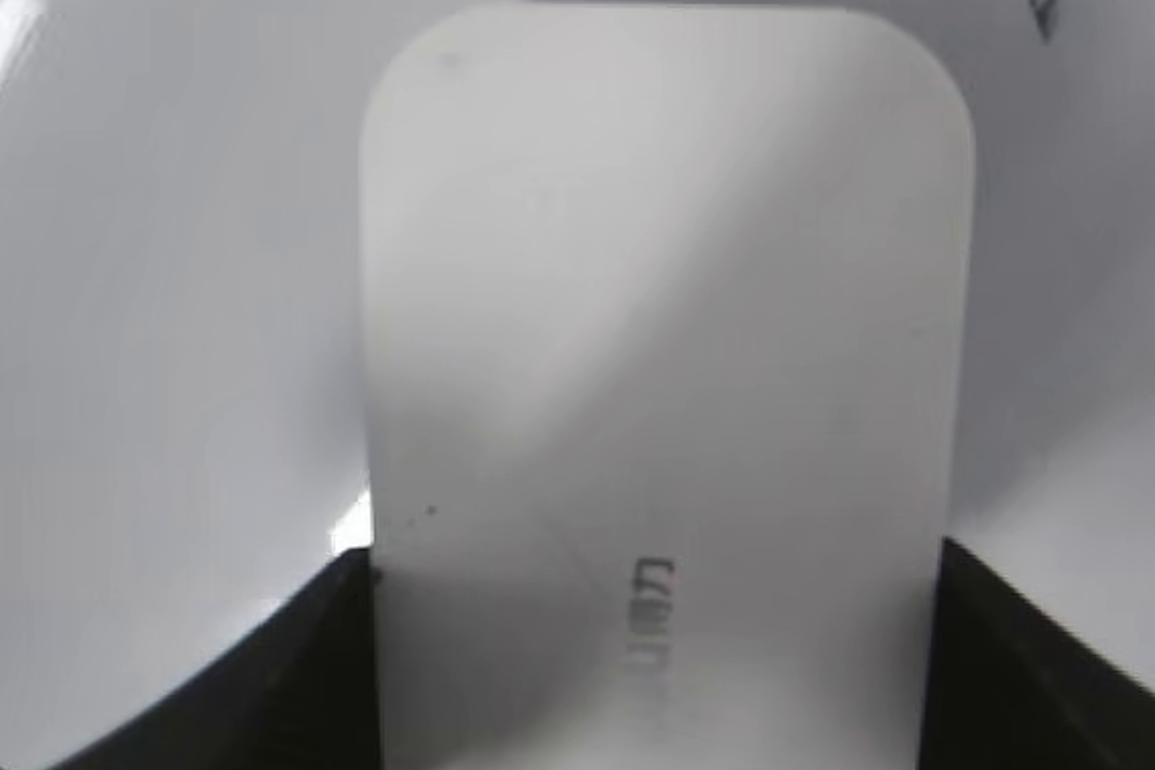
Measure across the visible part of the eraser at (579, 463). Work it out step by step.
True size: about 5.8 cm
Edges: (369, 463), (948, 463)
Apparent size = 948 - 369 = 579 px
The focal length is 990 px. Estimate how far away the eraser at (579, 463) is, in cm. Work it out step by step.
Depth = focal length * true size / apparent size = 990 * 5.8 / 579 = 9.9 cm
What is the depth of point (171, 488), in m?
0.17
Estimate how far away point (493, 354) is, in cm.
9.8
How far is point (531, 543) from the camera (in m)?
0.10
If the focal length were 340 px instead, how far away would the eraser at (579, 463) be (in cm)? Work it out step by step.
Depth = focal length * true size / apparent size = 340 * 5.8 / 579 = 3.4 cm
